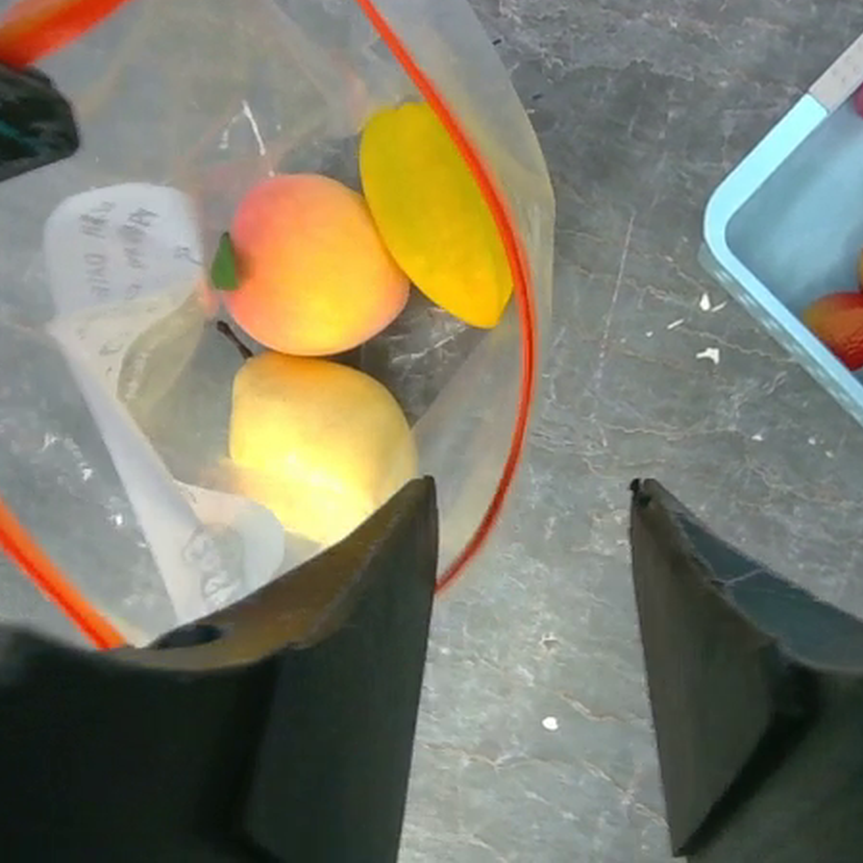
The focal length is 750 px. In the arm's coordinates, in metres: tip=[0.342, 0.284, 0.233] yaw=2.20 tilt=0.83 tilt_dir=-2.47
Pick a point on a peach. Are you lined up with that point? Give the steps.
Peach: at (308, 281)
Where the gripper would land if it went straight down: (555, 409)
Gap right in the image: about -0.095 m
Gap up in the image: about 0.054 m
Image right, in the arm's axes = (cos(yaw), sin(yaw)) = (cos(2.20), sin(2.20)) = (-0.589, 0.808)
Image up, in the arm's axes = (-sin(yaw), cos(yaw)) = (-0.808, -0.589)
Move = gap right * image right + gap up * image up = -0.095 * (-0.589, 0.808) + 0.054 * (-0.808, -0.589) = (0.012, -0.109) m
New position = tip + move = (0.342, 0.284) + (0.012, -0.109) = (0.354, 0.175) m
Distance to move = sqrt(0.012^2 + (-0.109)^2) = 0.110 m
Lined up (within 0.02 m)? 0.110 >= 0.02, so no
